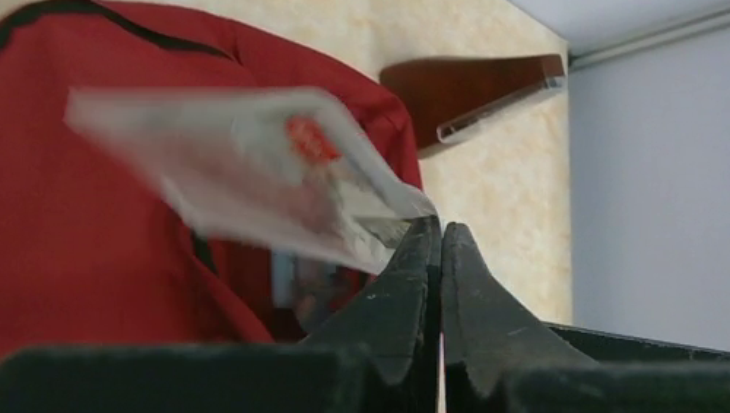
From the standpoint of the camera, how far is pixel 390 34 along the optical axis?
0.733m

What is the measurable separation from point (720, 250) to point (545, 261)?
0.244 metres

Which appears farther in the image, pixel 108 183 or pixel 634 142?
pixel 634 142

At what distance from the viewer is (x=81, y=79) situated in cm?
38.9

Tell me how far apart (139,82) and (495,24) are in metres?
0.596

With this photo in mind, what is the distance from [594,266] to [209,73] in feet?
2.379

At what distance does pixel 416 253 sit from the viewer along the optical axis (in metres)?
0.118

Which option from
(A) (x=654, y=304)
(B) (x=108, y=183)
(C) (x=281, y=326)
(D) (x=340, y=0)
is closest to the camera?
(B) (x=108, y=183)

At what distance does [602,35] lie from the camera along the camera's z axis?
98.6cm

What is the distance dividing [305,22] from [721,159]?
2.034 ft

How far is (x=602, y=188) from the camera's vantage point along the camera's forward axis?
3.241 feet

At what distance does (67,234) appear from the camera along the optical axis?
39.3 centimetres

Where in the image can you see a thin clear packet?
[250,172]

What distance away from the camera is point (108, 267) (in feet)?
1.349

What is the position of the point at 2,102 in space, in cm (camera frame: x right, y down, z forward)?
(-19.4, -5.7, 36.0)

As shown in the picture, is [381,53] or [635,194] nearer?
[381,53]

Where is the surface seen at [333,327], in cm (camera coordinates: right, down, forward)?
(-0.4, 1.5, 8.3)

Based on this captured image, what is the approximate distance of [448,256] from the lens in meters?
0.117
